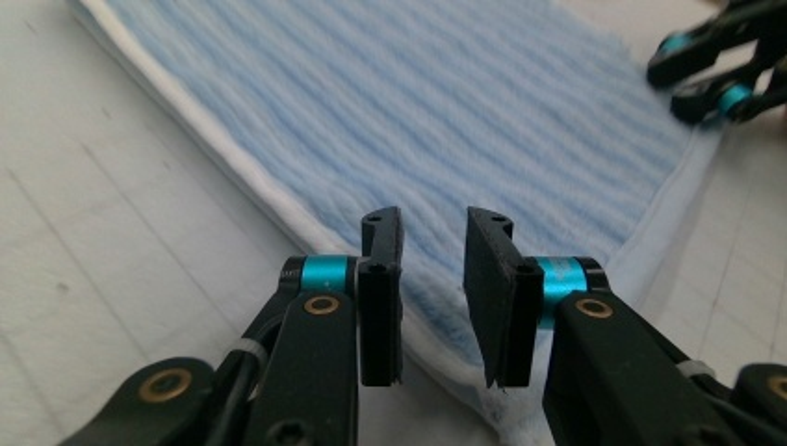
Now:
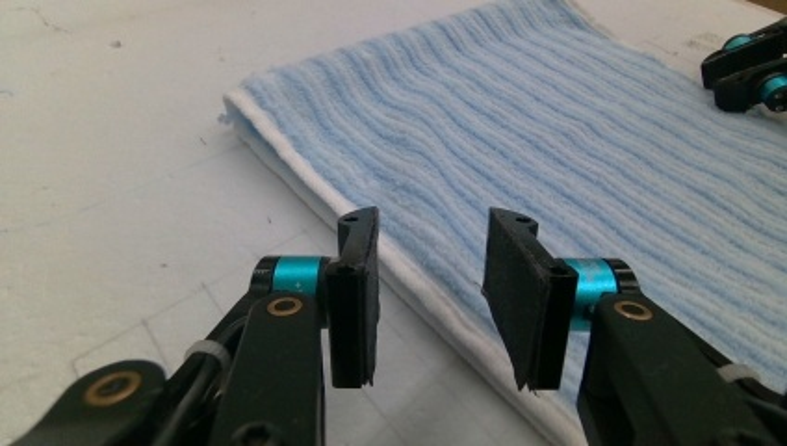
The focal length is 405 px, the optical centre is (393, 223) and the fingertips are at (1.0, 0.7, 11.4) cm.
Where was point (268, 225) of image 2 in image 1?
[106, 120]
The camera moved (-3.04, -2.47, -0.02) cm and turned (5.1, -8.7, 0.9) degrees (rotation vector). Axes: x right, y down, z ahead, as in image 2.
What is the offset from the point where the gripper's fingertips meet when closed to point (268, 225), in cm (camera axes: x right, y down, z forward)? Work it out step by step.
Same point in image 1: (106, 120)
Lens distortion: small
With the camera's turn undone = (106, 120) rotated by (-5.1, 8.7, -0.9) degrees = (193, 168)
Parallax in x = 193 - 268 = -75 px
Pixels from centre = 193 - 393 = -200 px
Depth = (focal length * move right - pixels from centre * move ahead) / parallax = (405 * (-3.04) - (-200) * (-0.02)) / (-75) = (-1231.2 - 4) / (-75) = -1235.2 / (-75) = 16.5 cm
Right of the camera = (x - centre x) * depth / focal length = (268 - 393) * 16.5 / 405 = -5.1 cm
Down from the camera = (y - centre y) * depth / focal length = (225 - 223) * 16.5 / 405 = 0.1 cm
Offset = (right, down, depth) - fingertips = (-5.1, 0.1, 16.5) - (1.0, 0.7, 11.4) = (-6.1, -0.6, 5.1) cm
Between the fingers? no
